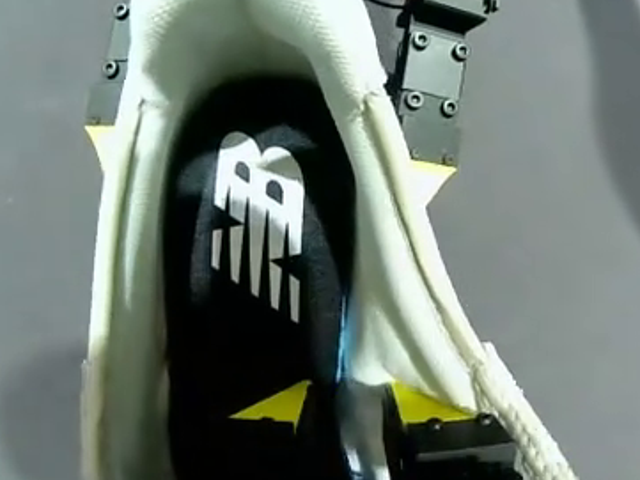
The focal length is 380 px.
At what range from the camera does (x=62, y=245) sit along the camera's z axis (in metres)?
0.152

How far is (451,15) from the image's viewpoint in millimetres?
98

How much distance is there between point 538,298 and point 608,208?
84mm

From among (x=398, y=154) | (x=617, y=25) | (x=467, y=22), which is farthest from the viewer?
(x=617, y=25)

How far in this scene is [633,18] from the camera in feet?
0.682

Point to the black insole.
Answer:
(250,266)

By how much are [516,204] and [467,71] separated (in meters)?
0.078

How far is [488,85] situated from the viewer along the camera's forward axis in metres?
0.181

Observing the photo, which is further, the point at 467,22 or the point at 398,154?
the point at 467,22

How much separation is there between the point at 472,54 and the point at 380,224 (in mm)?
159

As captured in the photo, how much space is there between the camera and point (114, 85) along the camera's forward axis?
0.323 feet

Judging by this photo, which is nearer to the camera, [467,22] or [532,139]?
[467,22]

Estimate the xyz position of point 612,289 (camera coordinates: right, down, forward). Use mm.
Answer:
(180, 30, 180)

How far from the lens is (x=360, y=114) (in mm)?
76

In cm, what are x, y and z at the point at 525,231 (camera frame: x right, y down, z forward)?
(10.7, -0.5, 17.6)

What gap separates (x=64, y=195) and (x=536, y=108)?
0.851ft

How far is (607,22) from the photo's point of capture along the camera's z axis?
20.1cm

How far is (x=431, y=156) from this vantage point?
0.108m
